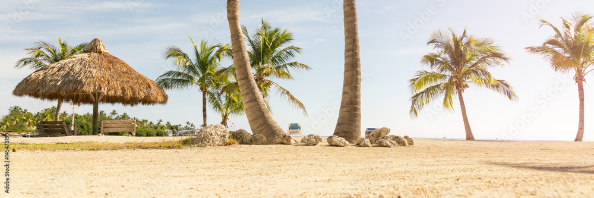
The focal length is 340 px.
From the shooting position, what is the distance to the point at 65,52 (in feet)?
77.9

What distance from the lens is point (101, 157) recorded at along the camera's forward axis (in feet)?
19.9

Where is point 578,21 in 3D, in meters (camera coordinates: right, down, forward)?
(12.90, -3.56, 15.67)

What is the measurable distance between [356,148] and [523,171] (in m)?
4.29

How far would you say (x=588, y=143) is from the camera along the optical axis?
1312cm

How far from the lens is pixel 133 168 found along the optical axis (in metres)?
4.67

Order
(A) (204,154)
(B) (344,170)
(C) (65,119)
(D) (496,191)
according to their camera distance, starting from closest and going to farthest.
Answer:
1. (D) (496,191)
2. (B) (344,170)
3. (A) (204,154)
4. (C) (65,119)

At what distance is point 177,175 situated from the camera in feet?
13.5

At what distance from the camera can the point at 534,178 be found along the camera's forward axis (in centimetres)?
349

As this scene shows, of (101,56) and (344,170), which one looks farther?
(101,56)

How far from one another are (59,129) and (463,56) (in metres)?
18.9

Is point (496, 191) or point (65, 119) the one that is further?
point (65, 119)

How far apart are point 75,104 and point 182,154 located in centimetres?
1545

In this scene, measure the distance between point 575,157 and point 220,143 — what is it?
7657 millimetres

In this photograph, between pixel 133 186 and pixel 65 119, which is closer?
pixel 133 186

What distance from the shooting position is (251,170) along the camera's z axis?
4.48m

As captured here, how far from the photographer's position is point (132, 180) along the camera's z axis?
375cm

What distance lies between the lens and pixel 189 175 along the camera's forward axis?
4.06 metres

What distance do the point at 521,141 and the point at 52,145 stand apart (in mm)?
16109

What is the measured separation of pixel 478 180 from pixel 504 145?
8.78 meters

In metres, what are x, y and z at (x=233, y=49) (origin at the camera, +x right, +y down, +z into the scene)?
(-1.90, -1.48, 10.17)

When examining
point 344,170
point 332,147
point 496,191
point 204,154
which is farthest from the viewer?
point 332,147

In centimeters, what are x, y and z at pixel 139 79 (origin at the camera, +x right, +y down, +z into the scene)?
(-724, -90, 1578)
